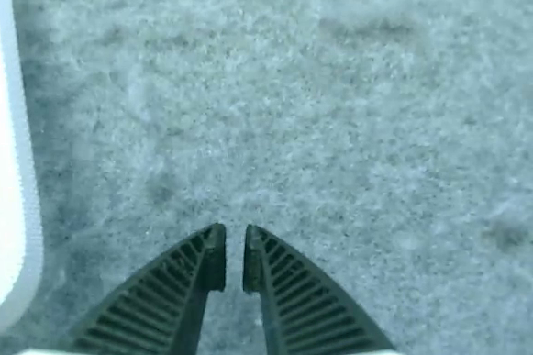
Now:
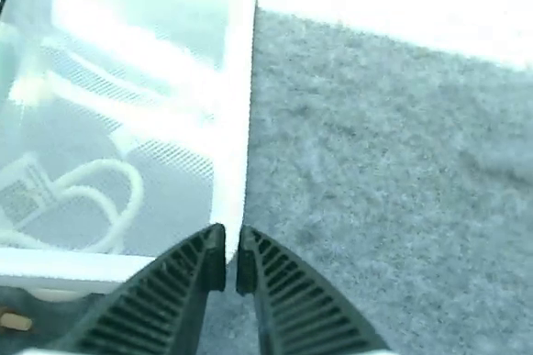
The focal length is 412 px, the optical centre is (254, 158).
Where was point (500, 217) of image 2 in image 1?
[386, 84]
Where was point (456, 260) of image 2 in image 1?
[347, 153]
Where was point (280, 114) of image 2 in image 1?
[86, 49]
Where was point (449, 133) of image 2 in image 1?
[301, 1]
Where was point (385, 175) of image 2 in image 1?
[237, 81]
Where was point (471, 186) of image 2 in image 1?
[344, 57]
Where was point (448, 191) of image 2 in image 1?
[317, 74]
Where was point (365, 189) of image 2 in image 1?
[217, 107]
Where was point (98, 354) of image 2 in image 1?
on the gripper
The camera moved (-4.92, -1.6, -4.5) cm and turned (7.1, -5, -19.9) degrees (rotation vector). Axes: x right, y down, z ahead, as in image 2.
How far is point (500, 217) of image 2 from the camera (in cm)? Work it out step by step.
Same point in image 1: (386, 84)
Lens distortion: small
Corrected for the turn = (386, 84) rotated by (-7.1, 5, 19.9) degrees = (434, 190)
Parallax in x = 434 - 500 = -66 px
Pixels from centre = 434 - 254 = 180 px
Depth = (focal length * move right - pixels from centre * move ahead) / parallax = (412 * (-4.92) - 180 * (-4.5)) / (-66) = (-2027.04 - (-810)) / (-66) = -1217.04 / (-66) = 18.4 cm
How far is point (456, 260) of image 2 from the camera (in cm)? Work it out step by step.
Same point in image 1: (347, 153)
Lens distortion: small
Corrected for the turn = (347, 153) rotated by (-7.1, 5, 19.9) degrees = (373, 243)
Parallax in x = 373 - 456 = -83 px
Pixels from centre = 373 - 254 = 119 px
Depth = (focal length * move right - pixels from centre * move ahead) / parallax = (412 * (-4.92) - 119 * (-4.5)) / (-83) = (-2027.04 - (-535.5)) / (-83) = -1491.54 / (-83) = 18.0 cm
